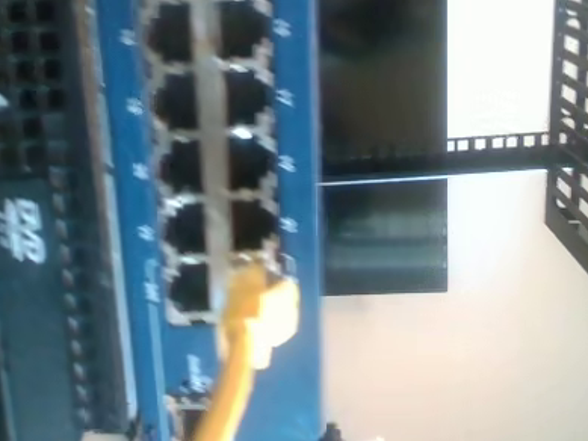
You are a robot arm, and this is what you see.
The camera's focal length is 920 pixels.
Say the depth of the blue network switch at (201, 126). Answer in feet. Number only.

0.6

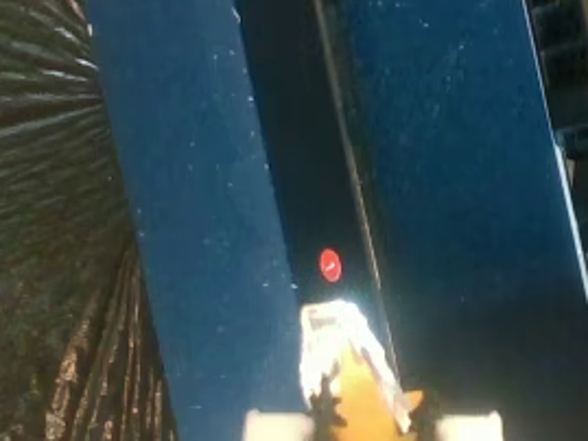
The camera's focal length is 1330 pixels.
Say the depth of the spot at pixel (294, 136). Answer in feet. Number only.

1.4

